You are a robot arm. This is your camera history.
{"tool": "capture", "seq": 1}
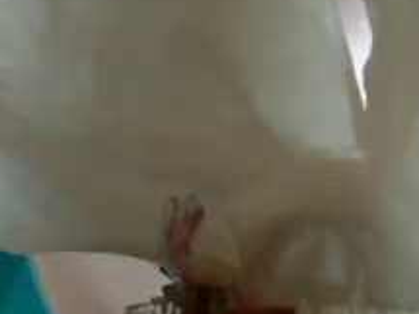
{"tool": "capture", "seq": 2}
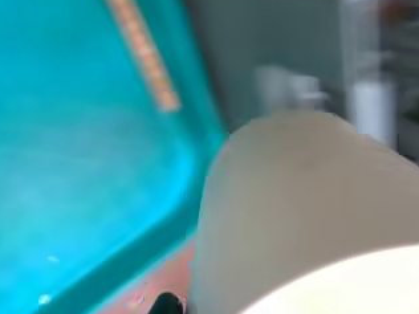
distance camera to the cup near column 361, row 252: 6.8 cm.
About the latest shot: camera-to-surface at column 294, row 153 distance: 11.0 cm.
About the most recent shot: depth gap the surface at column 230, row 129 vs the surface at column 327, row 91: 7.5 cm.
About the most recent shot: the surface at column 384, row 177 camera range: 9.2 cm.
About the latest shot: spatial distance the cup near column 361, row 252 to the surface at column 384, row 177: 2.9 cm.
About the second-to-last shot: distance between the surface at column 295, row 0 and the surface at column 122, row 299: 12.7 cm.
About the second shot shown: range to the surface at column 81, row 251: 22.8 cm.
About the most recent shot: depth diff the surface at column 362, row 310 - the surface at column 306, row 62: -2.9 cm.
